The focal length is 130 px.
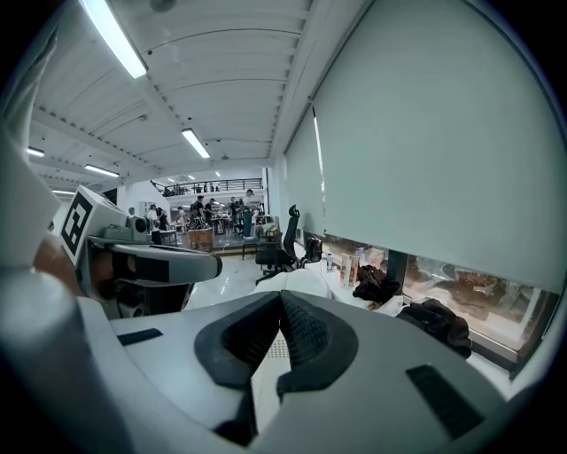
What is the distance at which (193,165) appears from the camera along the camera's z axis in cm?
348.3

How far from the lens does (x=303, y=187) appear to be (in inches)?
83.56

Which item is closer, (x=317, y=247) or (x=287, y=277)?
(x=287, y=277)

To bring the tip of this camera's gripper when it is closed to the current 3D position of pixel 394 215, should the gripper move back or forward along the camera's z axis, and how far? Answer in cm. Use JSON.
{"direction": "forward", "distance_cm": 53.9}

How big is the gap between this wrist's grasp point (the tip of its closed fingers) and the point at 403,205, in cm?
83.4

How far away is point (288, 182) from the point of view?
304.3cm

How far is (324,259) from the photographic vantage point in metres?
1.393

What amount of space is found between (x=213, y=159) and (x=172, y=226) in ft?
8.654

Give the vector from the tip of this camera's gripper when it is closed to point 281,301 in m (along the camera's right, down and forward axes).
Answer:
(0.006, 0.011, -0.004)

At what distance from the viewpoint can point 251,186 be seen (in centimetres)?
448.5

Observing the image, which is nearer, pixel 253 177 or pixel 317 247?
pixel 317 247

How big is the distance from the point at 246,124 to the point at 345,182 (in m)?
2.413

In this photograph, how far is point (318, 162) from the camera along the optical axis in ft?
5.016

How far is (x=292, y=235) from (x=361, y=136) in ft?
4.695

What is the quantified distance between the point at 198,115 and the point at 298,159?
1.974 metres

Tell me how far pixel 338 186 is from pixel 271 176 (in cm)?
320.9

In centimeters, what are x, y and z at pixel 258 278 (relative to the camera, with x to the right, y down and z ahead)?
(-40.4, 91.6, 211.0)

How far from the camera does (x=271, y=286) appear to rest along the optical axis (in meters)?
1.405

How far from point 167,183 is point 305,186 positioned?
508.7 cm

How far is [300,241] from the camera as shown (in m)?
2.671

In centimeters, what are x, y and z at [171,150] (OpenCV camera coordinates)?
(-274.6, -181.9, 248.4)

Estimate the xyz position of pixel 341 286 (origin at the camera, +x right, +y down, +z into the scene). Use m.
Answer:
(0.513, 0.549, 1.044)

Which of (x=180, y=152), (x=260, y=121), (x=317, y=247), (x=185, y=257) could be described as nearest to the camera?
(x=185, y=257)

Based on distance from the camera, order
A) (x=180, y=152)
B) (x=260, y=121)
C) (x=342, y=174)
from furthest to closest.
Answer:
(x=180, y=152) > (x=260, y=121) > (x=342, y=174)

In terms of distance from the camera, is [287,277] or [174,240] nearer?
[287,277]

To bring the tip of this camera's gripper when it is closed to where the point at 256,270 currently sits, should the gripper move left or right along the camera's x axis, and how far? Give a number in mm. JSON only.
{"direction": "left", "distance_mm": 489}

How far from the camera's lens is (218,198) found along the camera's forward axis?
435.6 cm
